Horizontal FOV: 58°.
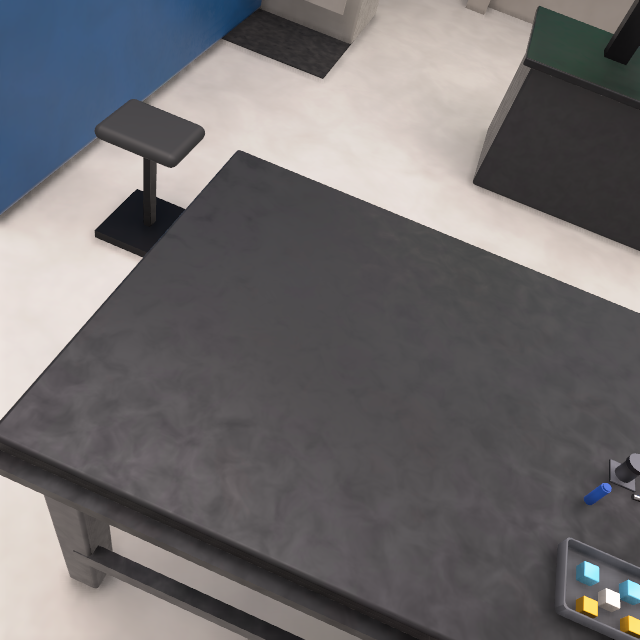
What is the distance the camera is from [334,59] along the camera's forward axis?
3.927 meters

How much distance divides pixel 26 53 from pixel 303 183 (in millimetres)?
1314

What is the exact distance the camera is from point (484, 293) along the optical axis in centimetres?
147.0

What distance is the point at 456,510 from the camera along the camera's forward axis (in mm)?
1068

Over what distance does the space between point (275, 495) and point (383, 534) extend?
199 mm

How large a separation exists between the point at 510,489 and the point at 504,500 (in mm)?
30

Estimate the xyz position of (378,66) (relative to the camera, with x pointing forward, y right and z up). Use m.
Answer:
(4.048, 0.407, 1.762)

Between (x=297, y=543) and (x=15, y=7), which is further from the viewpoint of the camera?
(x=15, y=7)

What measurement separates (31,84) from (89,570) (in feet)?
5.859

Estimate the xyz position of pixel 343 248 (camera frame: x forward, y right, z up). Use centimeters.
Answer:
(145.9, 5.9, 17.9)

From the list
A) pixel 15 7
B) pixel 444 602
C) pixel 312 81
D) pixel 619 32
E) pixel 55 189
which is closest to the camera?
pixel 444 602

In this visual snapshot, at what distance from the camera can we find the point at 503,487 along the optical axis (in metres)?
1.121

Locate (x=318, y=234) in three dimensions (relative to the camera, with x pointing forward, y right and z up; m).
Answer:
(1.472, -0.004, 0.216)

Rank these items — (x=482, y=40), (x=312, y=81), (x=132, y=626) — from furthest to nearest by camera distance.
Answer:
(x=482, y=40)
(x=312, y=81)
(x=132, y=626)

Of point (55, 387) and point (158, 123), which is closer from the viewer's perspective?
point (55, 387)

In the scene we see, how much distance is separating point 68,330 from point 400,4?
4.152 metres

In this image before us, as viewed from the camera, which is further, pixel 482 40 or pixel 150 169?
pixel 482 40

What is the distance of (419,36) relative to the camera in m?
4.536

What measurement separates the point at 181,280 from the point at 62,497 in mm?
501

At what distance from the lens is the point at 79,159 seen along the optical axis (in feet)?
8.974

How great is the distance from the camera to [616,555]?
108.2cm

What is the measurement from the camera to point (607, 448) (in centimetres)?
124.0

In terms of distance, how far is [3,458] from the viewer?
995 mm
